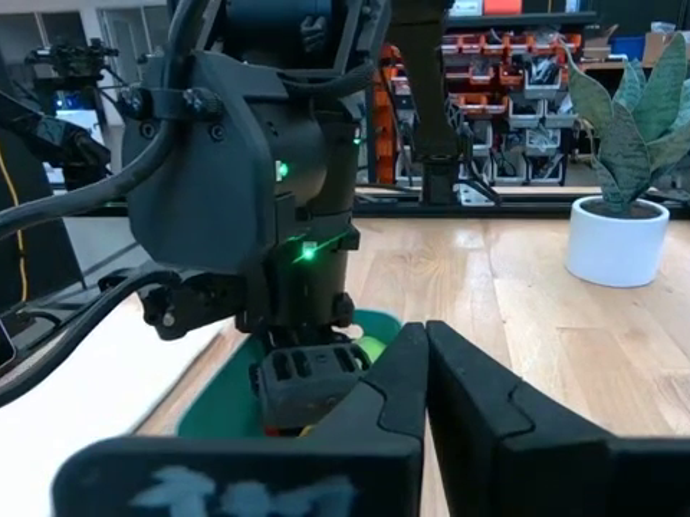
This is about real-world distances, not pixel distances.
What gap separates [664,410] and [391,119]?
2445mm

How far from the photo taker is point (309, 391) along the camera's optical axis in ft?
0.715

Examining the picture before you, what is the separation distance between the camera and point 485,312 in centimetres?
45.6

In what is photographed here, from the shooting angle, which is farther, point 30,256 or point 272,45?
point 30,256

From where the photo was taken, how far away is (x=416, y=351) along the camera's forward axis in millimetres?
85

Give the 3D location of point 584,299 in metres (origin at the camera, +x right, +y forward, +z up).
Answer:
(0.248, 0.464, -0.042)

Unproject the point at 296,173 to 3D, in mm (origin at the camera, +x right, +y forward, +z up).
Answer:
(-18, 183, 33)

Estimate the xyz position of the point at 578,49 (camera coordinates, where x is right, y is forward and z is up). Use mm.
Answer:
(1082, 2071, 968)

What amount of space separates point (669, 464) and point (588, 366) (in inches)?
15.08

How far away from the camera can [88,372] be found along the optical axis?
0.400 metres

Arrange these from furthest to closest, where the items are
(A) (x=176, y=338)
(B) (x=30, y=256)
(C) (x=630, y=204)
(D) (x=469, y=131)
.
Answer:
(B) (x=30, y=256), (D) (x=469, y=131), (C) (x=630, y=204), (A) (x=176, y=338)

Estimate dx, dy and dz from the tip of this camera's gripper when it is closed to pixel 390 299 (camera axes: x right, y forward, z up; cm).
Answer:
(3.1, 38.9, -2.5)

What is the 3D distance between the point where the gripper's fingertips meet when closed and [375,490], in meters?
0.075

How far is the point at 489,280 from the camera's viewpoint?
518 millimetres

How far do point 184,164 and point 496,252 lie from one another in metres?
0.491

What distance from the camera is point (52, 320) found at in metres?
0.496

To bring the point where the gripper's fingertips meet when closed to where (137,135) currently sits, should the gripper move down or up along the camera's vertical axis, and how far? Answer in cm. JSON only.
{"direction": "up", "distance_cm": 6.5}

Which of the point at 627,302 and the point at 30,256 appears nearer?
the point at 627,302

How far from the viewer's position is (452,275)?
21.29 inches

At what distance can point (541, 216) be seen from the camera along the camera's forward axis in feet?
2.281

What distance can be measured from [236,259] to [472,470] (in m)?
0.130

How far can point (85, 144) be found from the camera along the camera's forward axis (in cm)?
81.5

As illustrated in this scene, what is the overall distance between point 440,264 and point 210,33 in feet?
1.405

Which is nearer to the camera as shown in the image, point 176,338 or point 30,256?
point 176,338

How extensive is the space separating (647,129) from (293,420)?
17.44 inches

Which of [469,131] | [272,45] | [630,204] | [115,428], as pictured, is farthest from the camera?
[469,131]

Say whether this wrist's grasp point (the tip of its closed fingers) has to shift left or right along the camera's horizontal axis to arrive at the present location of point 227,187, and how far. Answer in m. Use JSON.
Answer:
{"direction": "left", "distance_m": 0.060}
